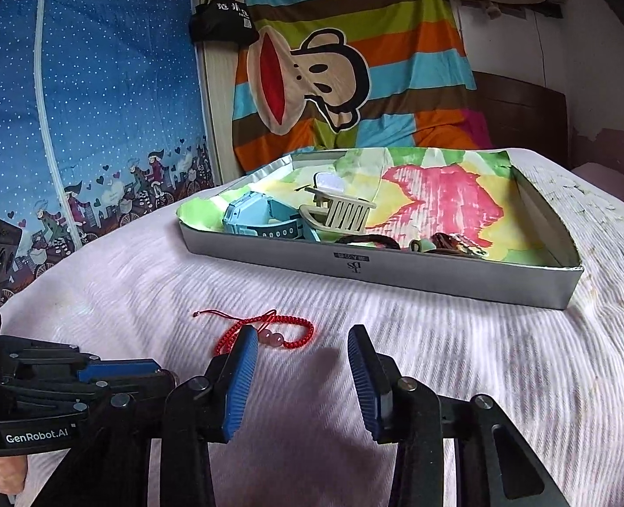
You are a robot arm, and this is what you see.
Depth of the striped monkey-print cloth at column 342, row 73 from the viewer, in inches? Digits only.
48.0
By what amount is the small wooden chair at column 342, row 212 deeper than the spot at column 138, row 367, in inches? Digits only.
3.6
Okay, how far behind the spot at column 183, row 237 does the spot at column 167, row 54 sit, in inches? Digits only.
20.5
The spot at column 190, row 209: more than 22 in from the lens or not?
no
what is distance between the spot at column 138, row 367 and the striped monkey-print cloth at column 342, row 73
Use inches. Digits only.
60.4
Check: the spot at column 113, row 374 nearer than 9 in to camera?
yes
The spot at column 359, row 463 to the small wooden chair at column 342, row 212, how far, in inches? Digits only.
6.9
